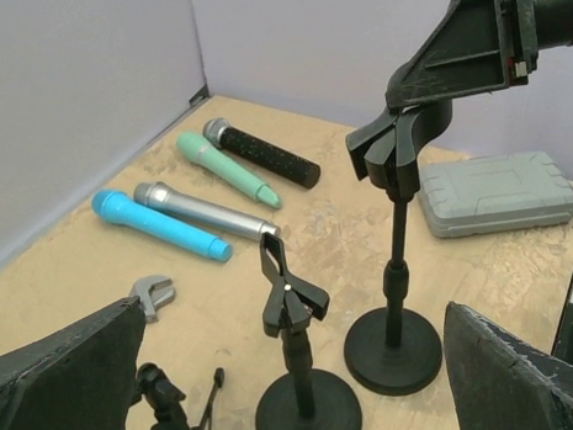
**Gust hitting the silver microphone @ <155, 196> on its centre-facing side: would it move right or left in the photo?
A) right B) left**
B

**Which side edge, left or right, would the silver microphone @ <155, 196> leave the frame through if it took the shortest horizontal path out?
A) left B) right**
A

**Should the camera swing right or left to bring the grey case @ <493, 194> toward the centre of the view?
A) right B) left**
A

